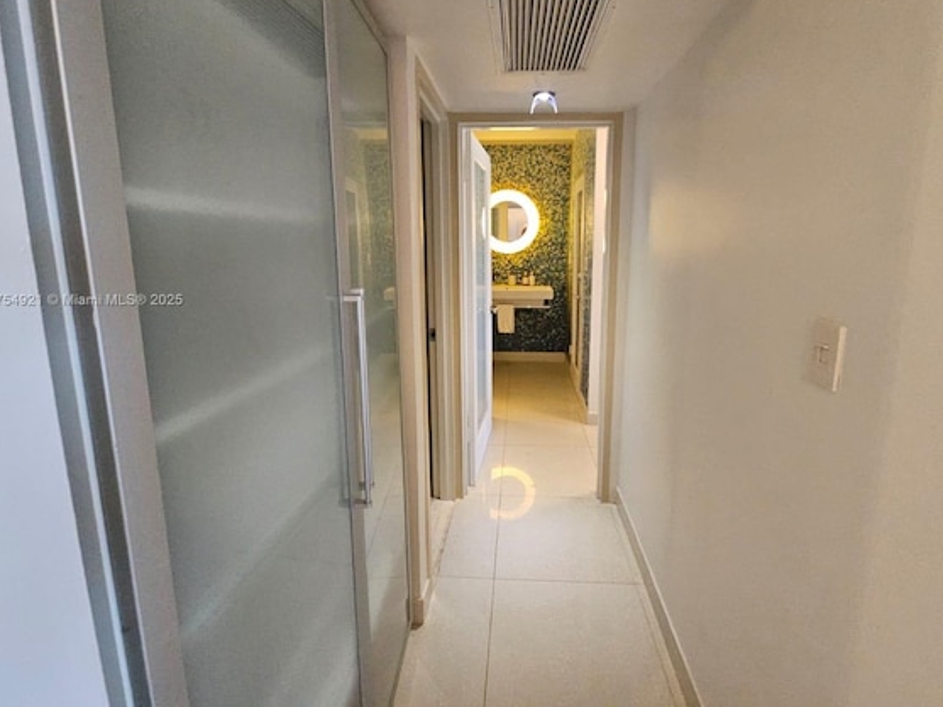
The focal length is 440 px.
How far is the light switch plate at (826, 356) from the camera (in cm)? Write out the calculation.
Opposite edges: (833, 320), (822, 389)
Real span: about 13.1 cm
Span in pixels = sqrt((833 - 822)^2 + (389 - 320)^2) = 70 px
Depth = focal length * real span / span in pixels = 440 * 13.1 / 70 = 82.3 cm
